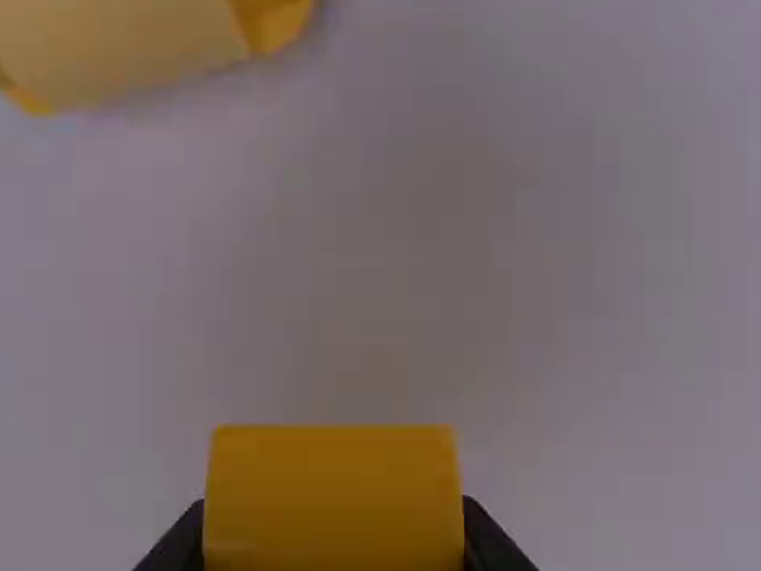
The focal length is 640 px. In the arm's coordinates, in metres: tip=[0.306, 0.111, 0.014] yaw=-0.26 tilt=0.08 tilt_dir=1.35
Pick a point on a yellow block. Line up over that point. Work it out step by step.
Yellow block: at (335, 528)
Going straight down, the gripper lands at: (340, 534)
Error right in the picture ≈ -0.001 m
Error up in the picture ≈ 0.013 m
Picture right, in the arm's axes = (cos(yaw), sin(yaw)) = (cos(-0.26), sin(-0.26)) = (0.966, -0.257)
Picture up, in the arm's axes = (-sin(yaw), cos(yaw)) = (0.257, 0.966)
Move = error right × picture right + error up × picture up = -0.001 × (0.966, -0.257) + 0.013 × (0.257, 0.966) = (0.002, 0.013) m
New position = tip + move = (0.306, 0.111) + (0.002, 0.013) = (0.308, 0.124) m
Length of the move = √(0.002² + 0.013²) = 0.013 m
Already lined up (within 0.02 m)? 0.013 < 0.02, so yes
